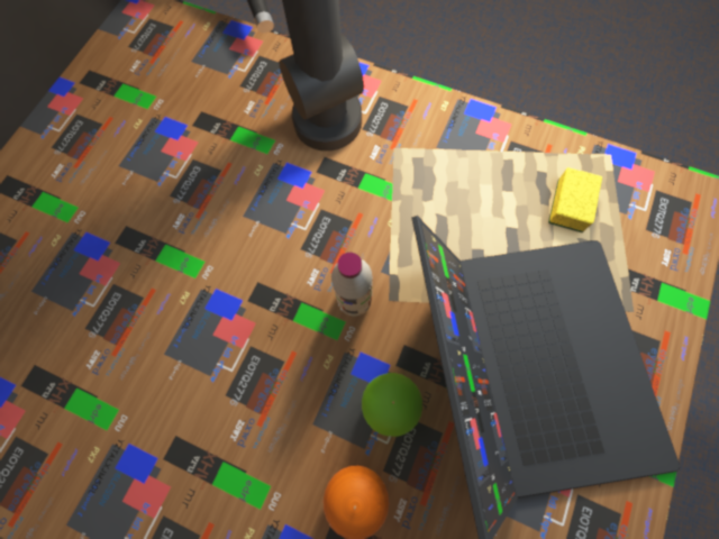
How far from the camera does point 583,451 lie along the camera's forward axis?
602mm

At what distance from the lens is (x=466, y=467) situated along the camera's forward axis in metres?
0.431

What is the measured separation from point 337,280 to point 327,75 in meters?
0.304

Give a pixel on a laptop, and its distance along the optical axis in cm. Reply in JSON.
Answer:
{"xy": [540, 374], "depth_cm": 63.7}

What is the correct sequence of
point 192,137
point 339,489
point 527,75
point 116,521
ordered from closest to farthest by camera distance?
point 339,489, point 116,521, point 192,137, point 527,75

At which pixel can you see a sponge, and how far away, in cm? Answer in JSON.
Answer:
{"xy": [575, 200], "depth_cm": 69.5}

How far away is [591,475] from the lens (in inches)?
23.36

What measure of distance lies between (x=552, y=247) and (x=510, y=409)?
0.844 ft

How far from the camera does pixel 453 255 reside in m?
0.654

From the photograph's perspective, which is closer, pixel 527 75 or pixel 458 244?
pixel 458 244

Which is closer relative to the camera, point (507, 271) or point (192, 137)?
point (507, 271)

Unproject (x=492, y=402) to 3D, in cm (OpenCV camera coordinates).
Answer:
(18.1, 18.1, 61.1)

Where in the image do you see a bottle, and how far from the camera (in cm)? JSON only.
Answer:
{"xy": [352, 284], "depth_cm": 56.2}

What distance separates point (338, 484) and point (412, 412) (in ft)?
0.412

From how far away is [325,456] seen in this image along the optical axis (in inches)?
24.44

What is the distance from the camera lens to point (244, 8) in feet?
6.221

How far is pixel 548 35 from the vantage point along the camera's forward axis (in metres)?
1.806

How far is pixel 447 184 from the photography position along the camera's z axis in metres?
0.754

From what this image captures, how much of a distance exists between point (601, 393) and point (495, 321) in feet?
0.560

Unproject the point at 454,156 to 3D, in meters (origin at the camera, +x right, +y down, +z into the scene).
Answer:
(0.163, -0.194, 0.771)
